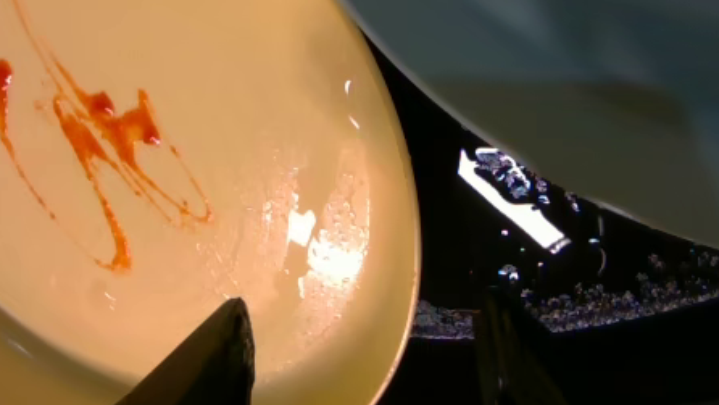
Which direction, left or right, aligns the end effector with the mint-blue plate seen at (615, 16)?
Right.

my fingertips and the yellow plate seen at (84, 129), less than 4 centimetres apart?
Nope.

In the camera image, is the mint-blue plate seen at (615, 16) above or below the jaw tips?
Above.

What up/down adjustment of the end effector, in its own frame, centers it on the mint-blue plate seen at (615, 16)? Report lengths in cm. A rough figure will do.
Up 5 centimetres.

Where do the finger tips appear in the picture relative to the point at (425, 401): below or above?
Above.

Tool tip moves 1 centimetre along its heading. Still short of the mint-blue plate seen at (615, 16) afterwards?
Yep.

